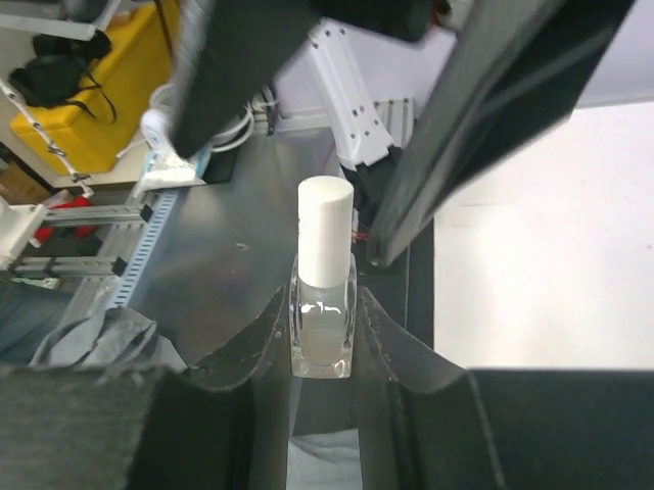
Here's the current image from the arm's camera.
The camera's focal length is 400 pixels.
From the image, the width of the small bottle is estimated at 0.8 inches.
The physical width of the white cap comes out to 0.6 inches.
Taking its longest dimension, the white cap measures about 1.3 inches.
